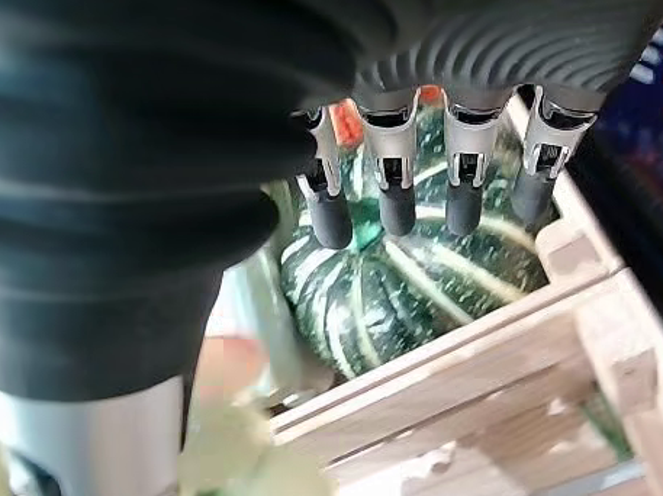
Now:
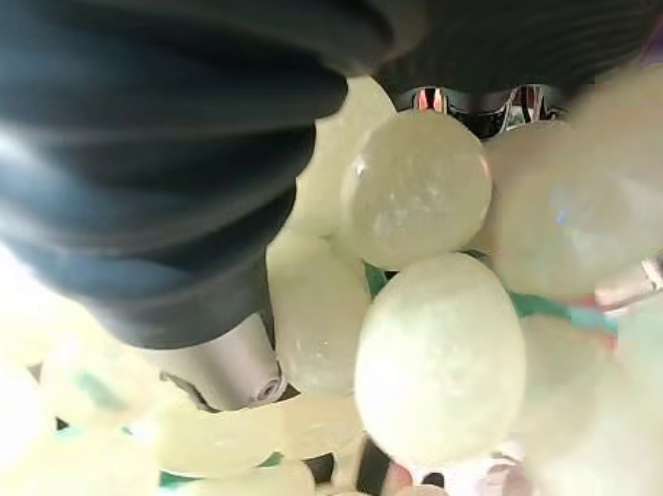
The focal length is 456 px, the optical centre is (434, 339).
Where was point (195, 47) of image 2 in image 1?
on the gripper
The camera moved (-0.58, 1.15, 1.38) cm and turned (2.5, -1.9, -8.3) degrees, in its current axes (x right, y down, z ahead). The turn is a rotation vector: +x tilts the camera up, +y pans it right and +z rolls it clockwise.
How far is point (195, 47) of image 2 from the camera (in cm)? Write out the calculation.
Match in image 1: it moves with the camera, so can't triangulate
Depth by eye: about 4.0 cm
